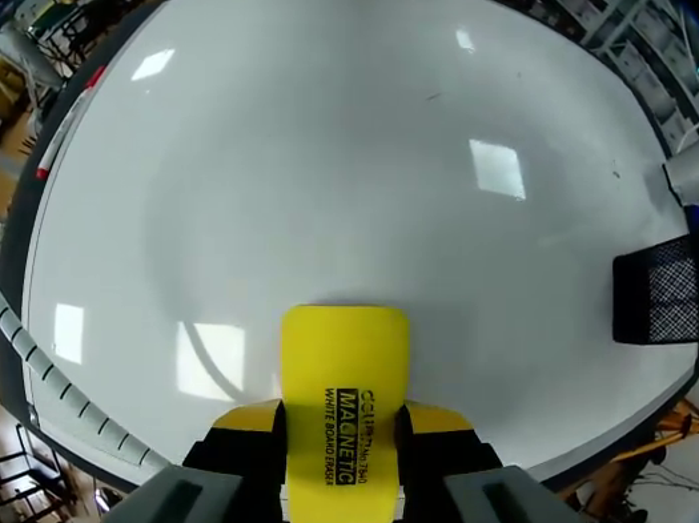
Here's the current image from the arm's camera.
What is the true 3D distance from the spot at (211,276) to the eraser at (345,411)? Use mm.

94

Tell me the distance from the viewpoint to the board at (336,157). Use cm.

15.2

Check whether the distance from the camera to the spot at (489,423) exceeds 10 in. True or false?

False.

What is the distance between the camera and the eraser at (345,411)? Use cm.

9.0

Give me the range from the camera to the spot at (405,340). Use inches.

3.9

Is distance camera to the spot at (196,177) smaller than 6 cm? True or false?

False.

